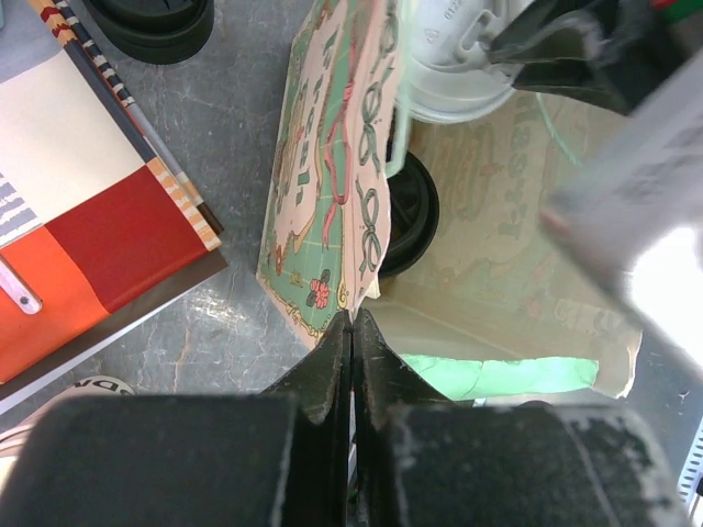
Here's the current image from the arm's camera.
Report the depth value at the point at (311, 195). about 21 cm
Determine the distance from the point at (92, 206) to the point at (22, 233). about 5 cm
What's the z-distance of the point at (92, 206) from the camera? about 34 cm
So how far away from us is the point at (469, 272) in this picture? about 27 cm
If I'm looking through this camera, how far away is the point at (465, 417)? about 3 cm
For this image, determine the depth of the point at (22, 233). about 33 cm
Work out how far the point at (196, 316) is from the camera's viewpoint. about 38 cm
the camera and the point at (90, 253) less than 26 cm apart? no
